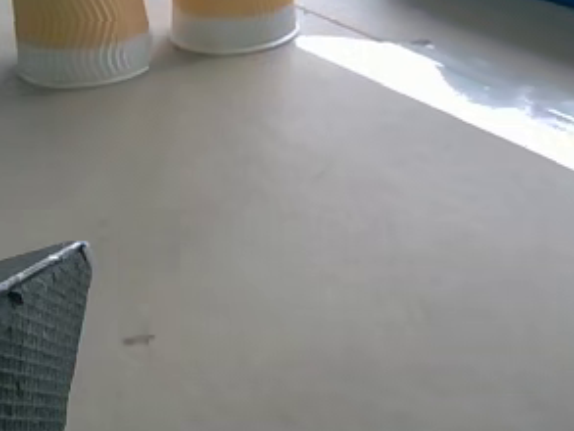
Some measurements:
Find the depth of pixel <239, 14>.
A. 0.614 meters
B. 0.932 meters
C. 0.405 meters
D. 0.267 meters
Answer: C.
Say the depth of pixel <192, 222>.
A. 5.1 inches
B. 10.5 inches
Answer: B.
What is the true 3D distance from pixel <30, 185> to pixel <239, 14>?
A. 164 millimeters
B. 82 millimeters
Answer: A.
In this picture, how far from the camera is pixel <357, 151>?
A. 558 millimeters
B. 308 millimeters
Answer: B.
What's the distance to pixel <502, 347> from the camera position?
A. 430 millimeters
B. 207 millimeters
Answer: B.
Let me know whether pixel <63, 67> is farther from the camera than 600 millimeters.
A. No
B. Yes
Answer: A.
